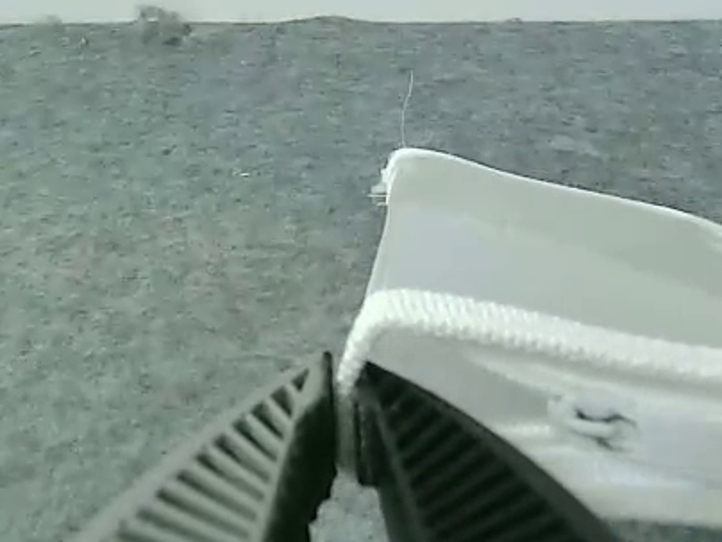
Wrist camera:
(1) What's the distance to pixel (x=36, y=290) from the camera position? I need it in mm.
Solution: about 361 mm
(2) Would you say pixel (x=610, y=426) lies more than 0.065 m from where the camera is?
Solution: yes
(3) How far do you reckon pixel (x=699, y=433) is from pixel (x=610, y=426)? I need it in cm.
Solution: about 1.5 cm
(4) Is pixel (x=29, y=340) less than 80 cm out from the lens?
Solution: yes
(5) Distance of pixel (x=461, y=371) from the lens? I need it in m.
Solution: about 0.136 m
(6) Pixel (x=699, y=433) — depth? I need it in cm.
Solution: about 13.2 cm
